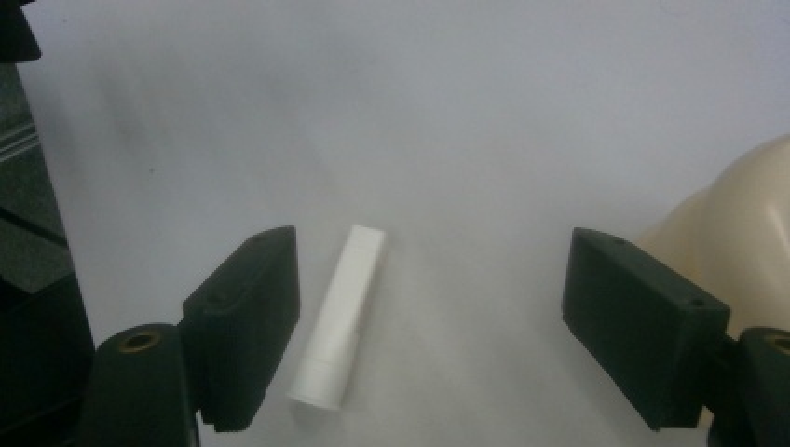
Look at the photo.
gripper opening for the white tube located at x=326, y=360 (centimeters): 2.0
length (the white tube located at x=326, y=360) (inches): 3.4
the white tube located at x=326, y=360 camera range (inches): 7.3
